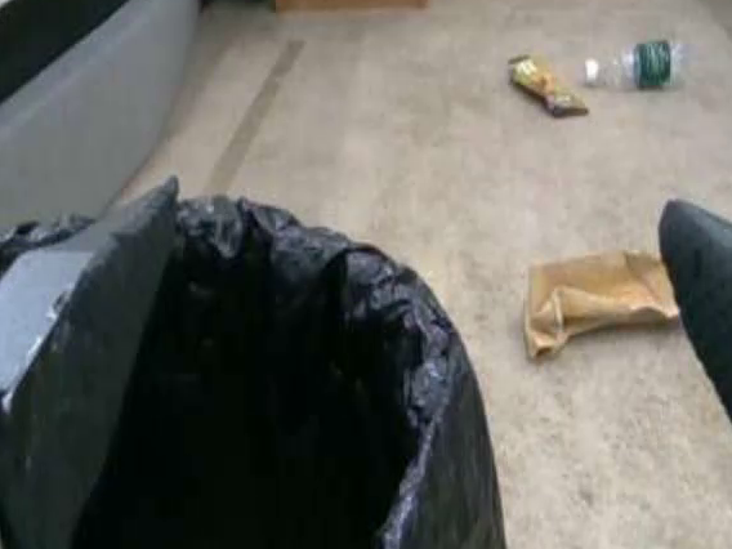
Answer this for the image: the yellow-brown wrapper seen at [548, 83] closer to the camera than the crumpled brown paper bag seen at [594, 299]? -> No.
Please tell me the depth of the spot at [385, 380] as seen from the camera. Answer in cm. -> 30.5
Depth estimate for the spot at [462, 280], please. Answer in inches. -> 30.5
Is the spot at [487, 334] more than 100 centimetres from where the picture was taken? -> No.
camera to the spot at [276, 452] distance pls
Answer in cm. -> 36.9
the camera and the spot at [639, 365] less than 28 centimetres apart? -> No.
